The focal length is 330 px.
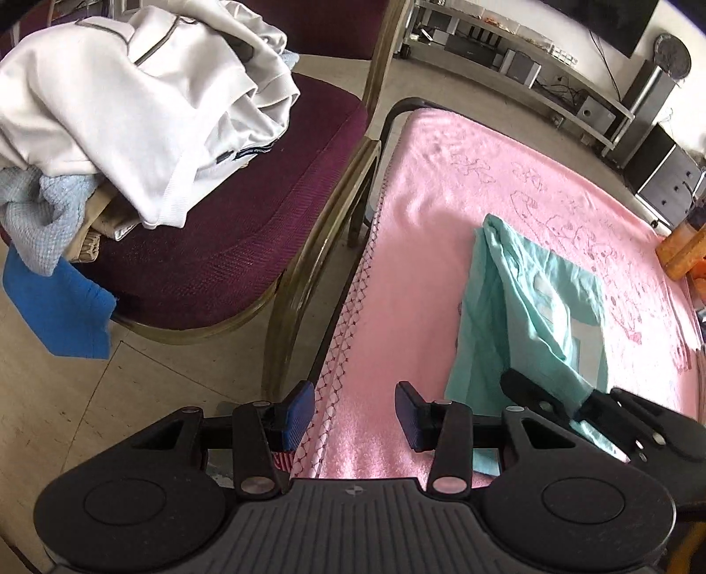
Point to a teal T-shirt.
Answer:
[529,318]

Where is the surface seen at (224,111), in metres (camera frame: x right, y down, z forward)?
(-0.082, -0.124, 0.164)

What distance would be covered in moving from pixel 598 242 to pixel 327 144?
428 mm

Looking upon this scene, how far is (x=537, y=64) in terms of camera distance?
55.62 inches

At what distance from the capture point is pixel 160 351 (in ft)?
1.889

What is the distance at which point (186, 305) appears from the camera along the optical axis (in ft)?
0.614

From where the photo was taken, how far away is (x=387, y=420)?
21.3 centimetres

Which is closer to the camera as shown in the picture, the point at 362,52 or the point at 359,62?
the point at 362,52

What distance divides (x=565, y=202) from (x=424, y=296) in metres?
0.368

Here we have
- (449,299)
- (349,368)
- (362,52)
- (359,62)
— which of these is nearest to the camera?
(349,368)

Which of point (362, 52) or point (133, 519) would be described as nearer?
point (133, 519)

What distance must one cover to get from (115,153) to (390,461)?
24.1 cm

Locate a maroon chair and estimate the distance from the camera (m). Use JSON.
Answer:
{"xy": [247, 230], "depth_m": 0.206}

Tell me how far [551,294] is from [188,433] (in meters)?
0.324

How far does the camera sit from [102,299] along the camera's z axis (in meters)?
0.158

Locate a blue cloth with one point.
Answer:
(58, 309)

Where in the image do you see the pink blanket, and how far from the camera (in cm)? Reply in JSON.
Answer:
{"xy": [423, 230], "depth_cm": 31.4}

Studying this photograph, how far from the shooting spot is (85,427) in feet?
1.502

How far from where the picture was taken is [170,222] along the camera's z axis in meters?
0.170

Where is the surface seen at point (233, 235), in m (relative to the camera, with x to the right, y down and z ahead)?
(-0.080, -0.049, 0.199)

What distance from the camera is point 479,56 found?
1.585 m
